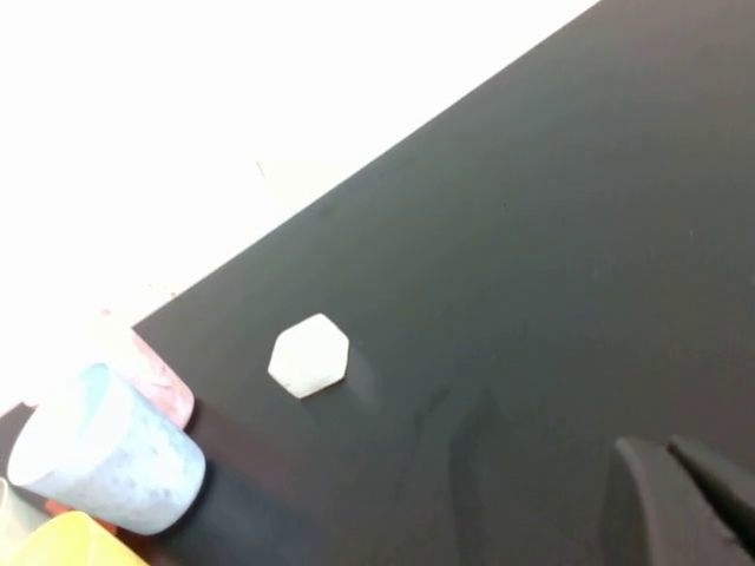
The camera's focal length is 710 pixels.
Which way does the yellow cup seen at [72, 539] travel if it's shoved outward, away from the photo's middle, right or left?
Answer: Left
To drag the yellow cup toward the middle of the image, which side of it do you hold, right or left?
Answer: Right
